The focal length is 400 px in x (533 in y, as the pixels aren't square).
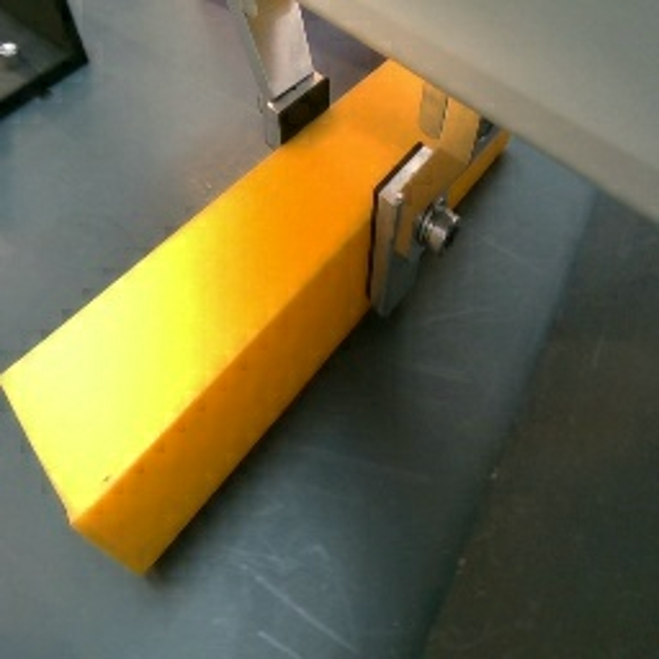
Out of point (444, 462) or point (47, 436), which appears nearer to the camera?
point (47, 436)

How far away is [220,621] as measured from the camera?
0.105 metres

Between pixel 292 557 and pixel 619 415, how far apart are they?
8.8 cm

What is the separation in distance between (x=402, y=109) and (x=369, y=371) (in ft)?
0.217

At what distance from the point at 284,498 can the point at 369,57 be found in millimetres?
197

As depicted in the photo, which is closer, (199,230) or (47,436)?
(47,436)

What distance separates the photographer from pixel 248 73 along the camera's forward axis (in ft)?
0.748

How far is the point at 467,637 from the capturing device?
0.089 metres

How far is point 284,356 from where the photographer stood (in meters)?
0.106

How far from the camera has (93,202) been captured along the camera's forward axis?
182mm

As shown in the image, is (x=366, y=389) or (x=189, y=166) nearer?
(x=366, y=389)

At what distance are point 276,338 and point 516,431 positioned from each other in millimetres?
73

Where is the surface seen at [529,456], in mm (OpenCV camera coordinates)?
(56, 26, 108)

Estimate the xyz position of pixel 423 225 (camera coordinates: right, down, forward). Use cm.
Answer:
(2.7, -2.1, 10.5)

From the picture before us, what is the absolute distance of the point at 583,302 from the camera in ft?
0.427

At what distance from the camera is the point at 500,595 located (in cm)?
9.0

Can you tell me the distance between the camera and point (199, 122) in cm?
20.8

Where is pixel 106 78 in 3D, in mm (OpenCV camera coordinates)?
(-125, -109, 231)

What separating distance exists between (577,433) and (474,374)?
3.8cm

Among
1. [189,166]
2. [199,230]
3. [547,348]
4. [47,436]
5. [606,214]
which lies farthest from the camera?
[189,166]

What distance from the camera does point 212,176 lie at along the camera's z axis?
0.188 m

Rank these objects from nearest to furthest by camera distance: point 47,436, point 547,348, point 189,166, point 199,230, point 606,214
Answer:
1. point 47,436
2. point 199,230
3. point 547,348
4. point 606,214
5. point 189,166

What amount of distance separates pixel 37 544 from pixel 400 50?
0.443ft
